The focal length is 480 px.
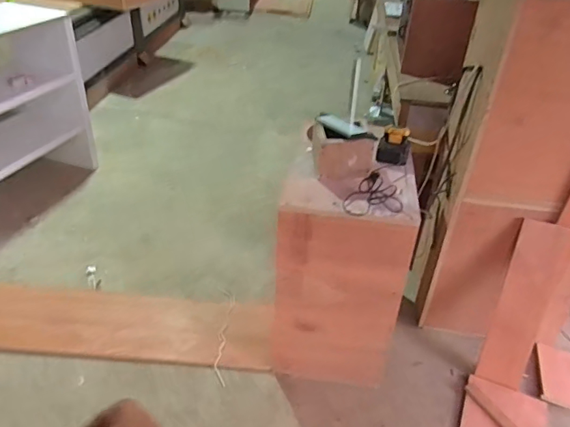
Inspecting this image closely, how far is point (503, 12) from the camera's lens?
137.8 centimetres

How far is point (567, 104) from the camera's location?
1.44m

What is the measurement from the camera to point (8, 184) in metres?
2.48

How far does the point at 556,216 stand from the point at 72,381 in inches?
71.96

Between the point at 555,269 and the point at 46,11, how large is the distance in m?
2.62

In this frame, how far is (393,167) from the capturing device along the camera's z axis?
1583 millimetres

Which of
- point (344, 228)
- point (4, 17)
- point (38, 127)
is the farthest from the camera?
point (38, 127)

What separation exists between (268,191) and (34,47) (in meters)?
1.40

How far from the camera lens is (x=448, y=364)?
1.92 meters

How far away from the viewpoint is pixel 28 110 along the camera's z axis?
2490 mm

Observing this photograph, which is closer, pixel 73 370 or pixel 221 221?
pixel 73 370

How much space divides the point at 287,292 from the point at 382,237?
16.27 inches

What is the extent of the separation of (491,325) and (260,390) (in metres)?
0.93

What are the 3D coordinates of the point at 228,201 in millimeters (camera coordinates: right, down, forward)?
(-320, -67, 2697)

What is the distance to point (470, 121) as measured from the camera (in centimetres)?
162.9

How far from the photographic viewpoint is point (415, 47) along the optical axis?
2.02 metres

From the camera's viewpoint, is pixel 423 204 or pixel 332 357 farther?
pixel 423 204

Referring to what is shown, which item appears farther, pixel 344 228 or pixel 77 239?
pixel 77 239

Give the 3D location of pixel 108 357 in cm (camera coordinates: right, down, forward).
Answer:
(-67.4, 54.9, 182.9)

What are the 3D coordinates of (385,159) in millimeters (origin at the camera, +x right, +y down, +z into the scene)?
(336, -182, 1588)

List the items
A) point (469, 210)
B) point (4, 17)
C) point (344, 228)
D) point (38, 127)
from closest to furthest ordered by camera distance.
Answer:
point (344, 228) < point (469, 210) < point (4, 17) < point (38, 127)

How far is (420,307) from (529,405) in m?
0.53

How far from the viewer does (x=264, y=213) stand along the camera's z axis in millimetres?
2487
